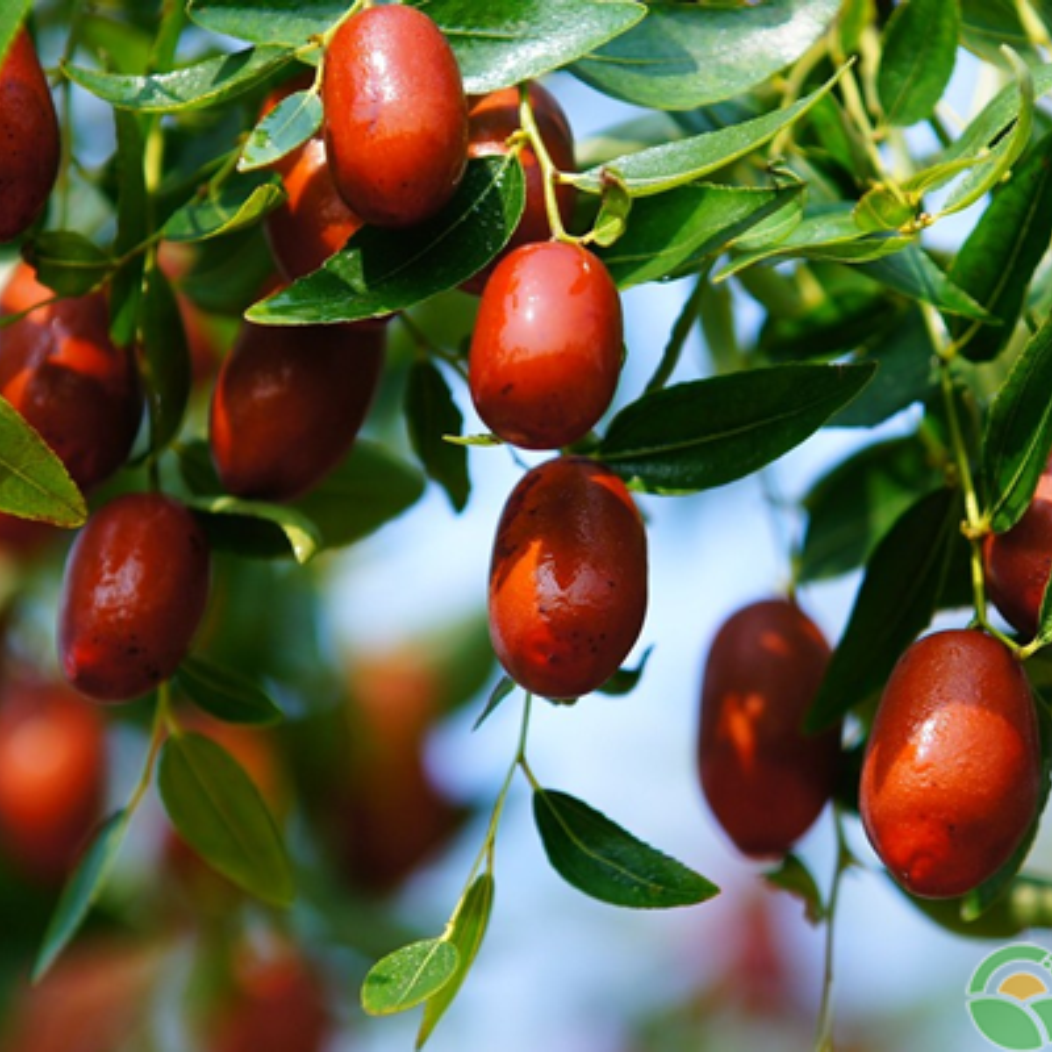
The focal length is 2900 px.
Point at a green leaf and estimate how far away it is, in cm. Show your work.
Position in the image: (724, 424)
Endpoints: (600, 458), (871, 374)
Apparent size = √((871 − 600)² + (458 − 374)²) = 284 px
Real size ≈ 3.5 cm
Depth = focal length × real size ÷ apparent size = 2900 × 3.5 ÷ 284 = 35.7 cm
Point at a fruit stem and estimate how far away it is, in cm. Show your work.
Position in the image: (543, 169)
Endpoints: (519, 85), (569, 243)
Apparent size = √((569 − 519)² + (243 − 85)²) = 166 px
Real size ≈ 2.0 cm
Depth = focal length × real size ÷ apparent size = 2900 × 2.0 ÷ 166 = 34.9 cm
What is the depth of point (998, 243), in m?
0.375
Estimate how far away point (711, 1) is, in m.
0.383
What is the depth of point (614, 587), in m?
0.344
